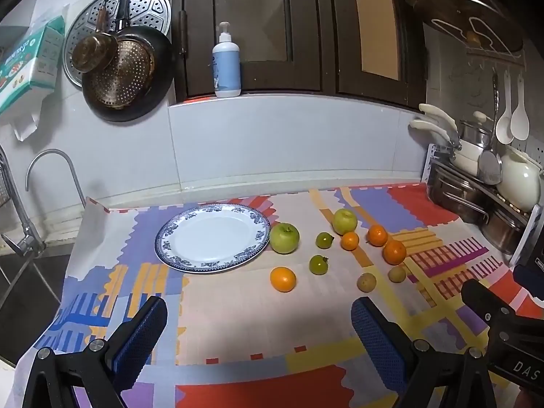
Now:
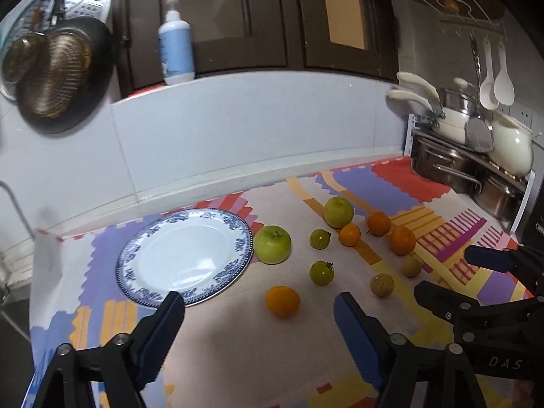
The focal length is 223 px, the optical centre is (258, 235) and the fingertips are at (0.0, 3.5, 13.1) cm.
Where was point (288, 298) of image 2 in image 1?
[287, 278]
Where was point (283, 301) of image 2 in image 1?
[283, 279]
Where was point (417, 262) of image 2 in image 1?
[405, 272]
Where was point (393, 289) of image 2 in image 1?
[375, 287]
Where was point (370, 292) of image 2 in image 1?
[356, 286]
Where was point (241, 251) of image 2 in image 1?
[259, 240]
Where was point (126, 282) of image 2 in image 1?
[163, 250]
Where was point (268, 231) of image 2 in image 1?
[282, 227]
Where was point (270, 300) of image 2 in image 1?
[273, 277]
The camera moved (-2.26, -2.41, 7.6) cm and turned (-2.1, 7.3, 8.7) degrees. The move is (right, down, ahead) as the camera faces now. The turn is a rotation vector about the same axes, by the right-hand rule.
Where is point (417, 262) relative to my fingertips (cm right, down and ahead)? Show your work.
Match in image 1: (405, 272)
Lens distortion: too large to triangulate
Depth ≈ 23.9 cm
Right of the camera ≈ 21.0 cm
Down from the camera ≈ 3.6 cm
From the fingertips = (right, down, depth) - fingertips = (21.0, 3.6, 23.9) - (0.0, 3.5, 13.1) = (21.0, 0.1, 10.8) cm
Would closing now pinch that exact spot? no
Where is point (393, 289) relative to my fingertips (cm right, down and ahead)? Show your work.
Match in image 1: (375, 287)
Lens distortion: too large to triangulate
Depth ≈ 23.7 cm
Right of the camera ≈ 16.9 cm
Down from the camera ≈ 6.8 cm
From the fingertips = (right, down, depth) - fingertips = (16.9, 6.8, 23.7) - (0.0, 3.5, 13.1) = (16.9, 3.3, 10.6) cm
Would closing now pinch that exact spot? no
